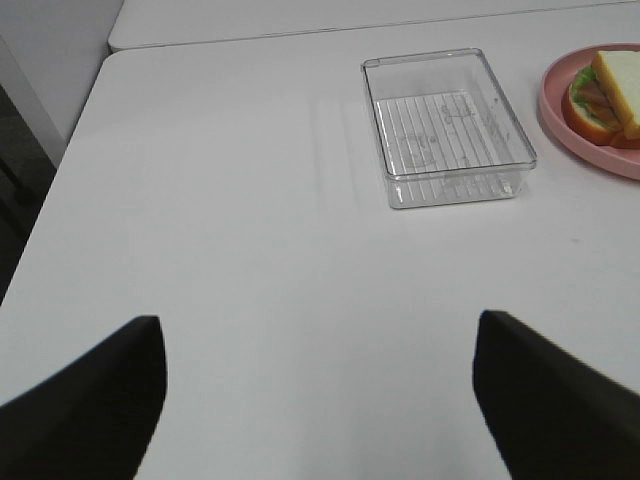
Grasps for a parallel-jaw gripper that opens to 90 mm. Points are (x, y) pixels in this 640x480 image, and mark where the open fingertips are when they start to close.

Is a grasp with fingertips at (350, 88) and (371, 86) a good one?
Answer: No

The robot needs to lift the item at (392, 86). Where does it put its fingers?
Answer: [[472, 127], [521, 119]]

